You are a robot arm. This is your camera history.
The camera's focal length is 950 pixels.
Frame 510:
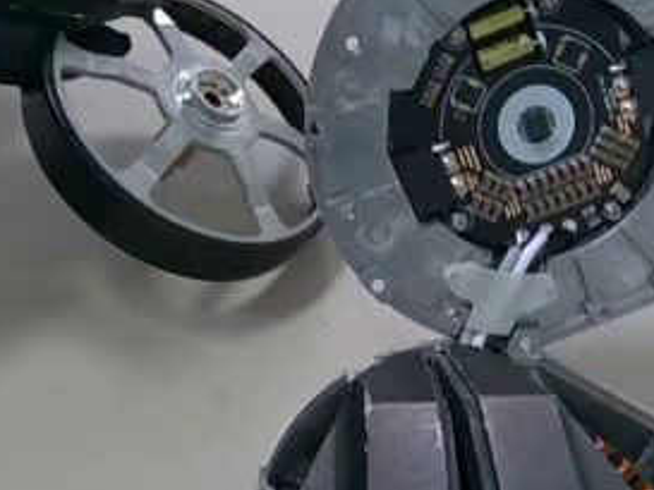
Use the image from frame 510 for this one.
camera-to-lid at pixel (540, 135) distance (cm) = 18.5
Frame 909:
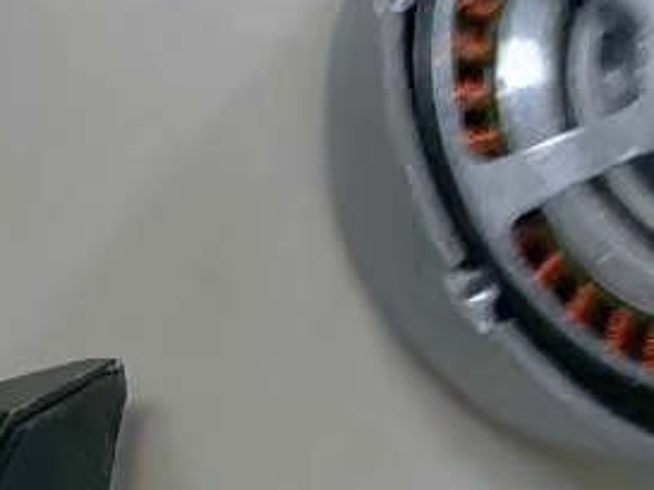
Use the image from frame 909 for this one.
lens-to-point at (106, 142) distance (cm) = 11.2
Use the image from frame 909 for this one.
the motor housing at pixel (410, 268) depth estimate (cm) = 10.9
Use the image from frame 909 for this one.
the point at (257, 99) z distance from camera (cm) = 11.8
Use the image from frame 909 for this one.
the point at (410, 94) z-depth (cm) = 10.8
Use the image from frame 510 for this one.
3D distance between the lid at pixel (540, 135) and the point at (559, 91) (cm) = 0.9
